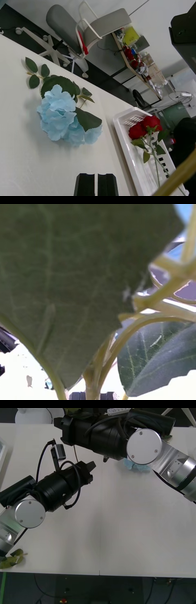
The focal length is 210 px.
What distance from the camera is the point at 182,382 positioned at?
44.1cm

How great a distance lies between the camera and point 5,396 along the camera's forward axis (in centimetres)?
72.4

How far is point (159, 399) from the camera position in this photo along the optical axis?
0.438m

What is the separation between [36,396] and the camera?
0.621 m

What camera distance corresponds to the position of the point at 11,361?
26.71 inches

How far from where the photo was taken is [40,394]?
0.624 metres

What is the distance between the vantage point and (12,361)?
2.232 ft

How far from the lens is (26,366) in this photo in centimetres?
71.6
